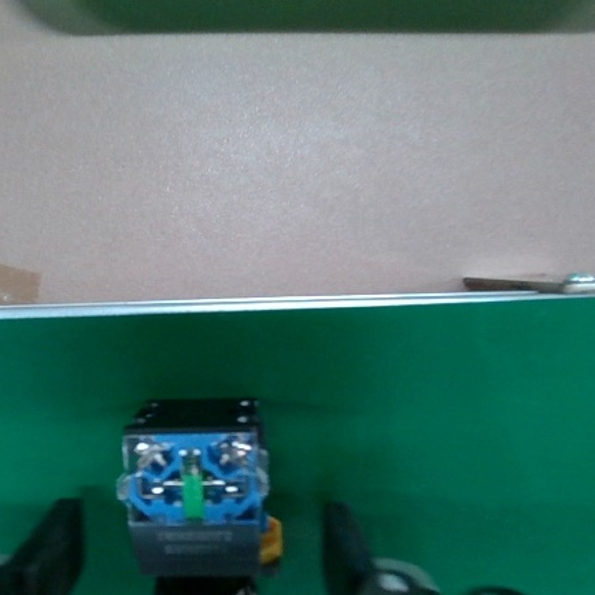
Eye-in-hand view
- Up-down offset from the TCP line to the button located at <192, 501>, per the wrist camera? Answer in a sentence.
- In the gripper frame, the vertical correction needed to align with the button located at <192, 501> is 23 mm up.
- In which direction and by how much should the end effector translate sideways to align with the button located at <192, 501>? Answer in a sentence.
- To be in line with the button located at <192, 501>, the fingertips should slide 1 mm left.
